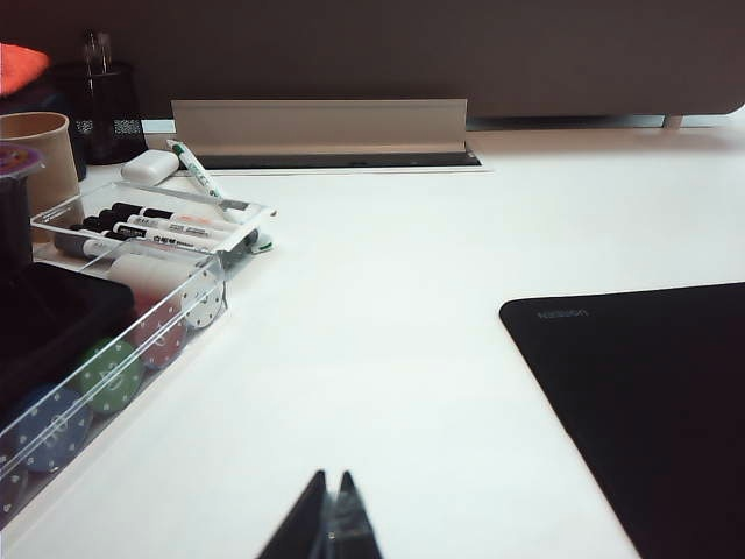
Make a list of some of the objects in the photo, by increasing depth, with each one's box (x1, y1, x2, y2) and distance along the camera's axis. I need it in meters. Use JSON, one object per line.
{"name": "round poker chip", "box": [0, 443, 28, 529], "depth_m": 0.235}
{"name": "round poker chip", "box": [13, 384, 92, 473], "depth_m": 0.243}
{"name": "round poker chip", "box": [77, 338, 143, 415], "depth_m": 0.273}
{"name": "dark cup", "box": [0, 177, 33, 276], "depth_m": 0.311}
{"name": "black mouse pad", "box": [499, 283, 745, 559], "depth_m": 0.311}
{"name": "round poker chip", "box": [128, 302, 187, 370], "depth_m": 0.320}
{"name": "clear plastic tray", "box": [0, 240, 227, 529], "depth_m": 0.324}
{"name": "round poker chip", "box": [180, 270, 225, 330], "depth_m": 0.346}
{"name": "brown paper cup", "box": [0, 112, 83, 242], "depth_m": 0.455}
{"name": "clear plastic tray", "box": [31, 177, 276, 269], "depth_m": 0.513}
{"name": "orange cloth", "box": [0, 43, 50, 97], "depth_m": 0.523}
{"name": "green white pen", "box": [166, 140, 244, 222], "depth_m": 0.539}
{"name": "black mesh pen holder", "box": [50, 62, 148, 164], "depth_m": 0.596}

